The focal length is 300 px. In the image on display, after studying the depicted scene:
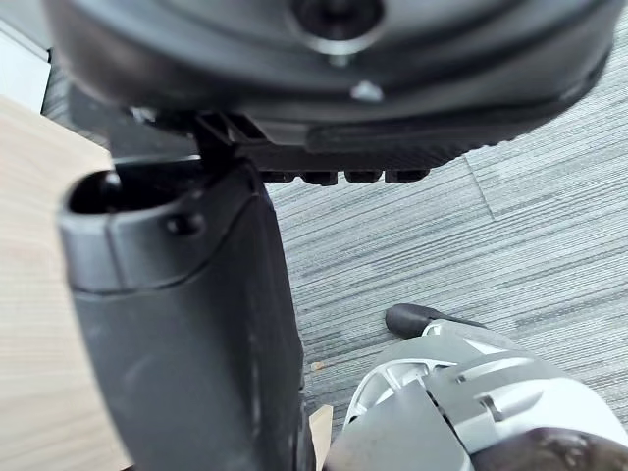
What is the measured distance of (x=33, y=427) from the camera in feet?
0.901

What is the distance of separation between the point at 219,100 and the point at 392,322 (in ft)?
1.888

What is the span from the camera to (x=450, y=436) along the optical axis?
11.3 cm

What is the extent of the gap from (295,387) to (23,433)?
0.359m

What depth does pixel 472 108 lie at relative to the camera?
0.052 meters

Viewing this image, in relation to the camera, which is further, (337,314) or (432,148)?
(337,314)

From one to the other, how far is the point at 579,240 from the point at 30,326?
79.8cm

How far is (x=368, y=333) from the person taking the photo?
59.5cm

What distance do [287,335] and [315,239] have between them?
601 mm

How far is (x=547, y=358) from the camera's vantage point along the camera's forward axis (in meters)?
0.503

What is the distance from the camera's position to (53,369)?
309 mm

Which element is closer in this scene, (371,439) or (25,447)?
(371,439)

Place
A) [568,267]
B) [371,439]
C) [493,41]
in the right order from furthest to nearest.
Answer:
[568,267], [371,439], [493,41]

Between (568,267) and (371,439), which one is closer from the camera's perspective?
(371,439)

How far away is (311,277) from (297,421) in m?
0.581

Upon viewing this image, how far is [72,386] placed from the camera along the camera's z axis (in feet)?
1.049

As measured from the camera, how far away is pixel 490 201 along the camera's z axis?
0.581 meters

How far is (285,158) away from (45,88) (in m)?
1.470

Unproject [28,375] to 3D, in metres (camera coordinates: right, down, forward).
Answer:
(-0.289, 0.134, 0.286)

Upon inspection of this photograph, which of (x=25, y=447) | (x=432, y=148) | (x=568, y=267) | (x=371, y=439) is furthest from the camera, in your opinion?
(x=568, y=267)

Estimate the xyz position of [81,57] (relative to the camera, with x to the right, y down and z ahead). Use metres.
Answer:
(-0.033, -0.026, 0.041)

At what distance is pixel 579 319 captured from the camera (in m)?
0.500

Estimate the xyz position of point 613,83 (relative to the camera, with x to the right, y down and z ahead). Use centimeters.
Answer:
(56.9, -30.3, 55.7)
